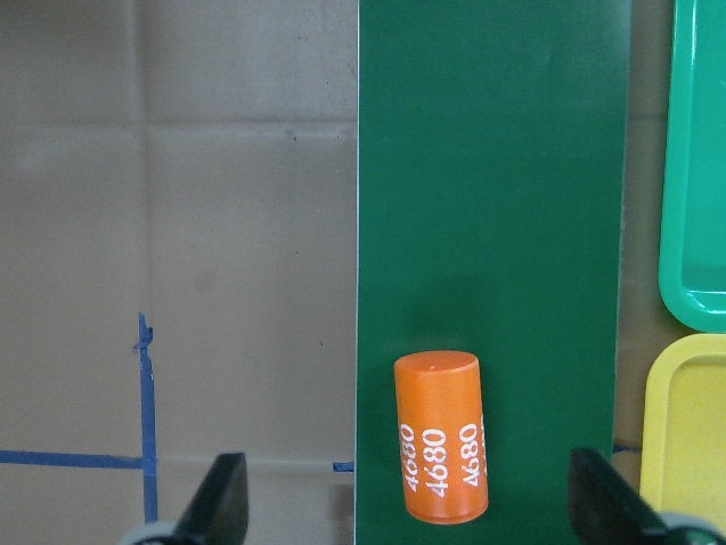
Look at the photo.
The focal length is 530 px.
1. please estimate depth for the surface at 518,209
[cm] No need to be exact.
Roughly 29 cm.
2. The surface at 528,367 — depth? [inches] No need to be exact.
Roughly 12 in.
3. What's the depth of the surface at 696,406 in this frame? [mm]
Roughly 365 mm.
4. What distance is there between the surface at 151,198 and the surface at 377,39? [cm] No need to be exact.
Roughly 20 cm.
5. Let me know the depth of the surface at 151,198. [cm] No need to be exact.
Roughly 38 cm.
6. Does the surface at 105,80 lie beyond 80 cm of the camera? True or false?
False.
